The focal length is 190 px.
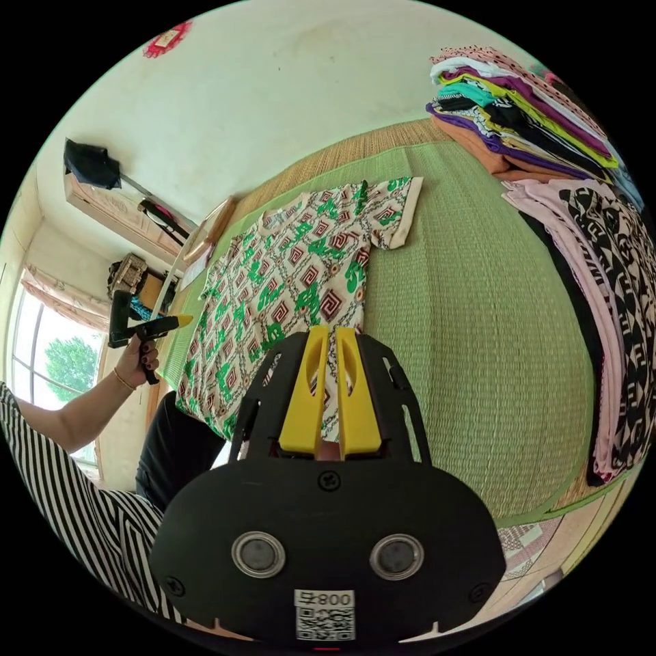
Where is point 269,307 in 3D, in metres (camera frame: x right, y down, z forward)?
(-0.137, -0.061, 0.414)

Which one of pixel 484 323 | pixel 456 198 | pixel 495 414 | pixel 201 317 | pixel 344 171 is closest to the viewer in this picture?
pixel 495 414

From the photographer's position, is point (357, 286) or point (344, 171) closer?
point (357, 286)

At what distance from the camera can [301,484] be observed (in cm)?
4.3

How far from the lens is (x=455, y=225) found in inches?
9.87

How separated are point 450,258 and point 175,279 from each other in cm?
279.3

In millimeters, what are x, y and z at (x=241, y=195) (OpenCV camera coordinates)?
(-536, -834, 904)

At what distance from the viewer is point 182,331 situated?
70.8cm

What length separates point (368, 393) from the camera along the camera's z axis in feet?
0.256

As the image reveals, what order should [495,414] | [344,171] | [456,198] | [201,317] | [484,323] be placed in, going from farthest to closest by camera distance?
1. [201,317]
2. [344,171]
3. [456,198]
4. [484,323]
5. [495,414]

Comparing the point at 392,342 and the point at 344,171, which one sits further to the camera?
the point at 344,171

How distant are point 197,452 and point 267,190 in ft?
3.720

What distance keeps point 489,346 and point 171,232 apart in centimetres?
191.5

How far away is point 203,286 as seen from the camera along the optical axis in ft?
2.438

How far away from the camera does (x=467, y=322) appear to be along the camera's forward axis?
8.07 inches

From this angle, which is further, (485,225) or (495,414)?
(485,225)

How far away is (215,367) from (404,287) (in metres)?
0.476

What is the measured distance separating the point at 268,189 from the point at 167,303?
7.542ft

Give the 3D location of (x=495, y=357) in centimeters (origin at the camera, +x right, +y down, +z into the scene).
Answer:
(19.2, 2.7, 17.4)

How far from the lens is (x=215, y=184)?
0.803m

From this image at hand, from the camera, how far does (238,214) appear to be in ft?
2.751

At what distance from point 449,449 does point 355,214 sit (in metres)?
0.453

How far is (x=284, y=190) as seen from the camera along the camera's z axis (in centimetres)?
63.8
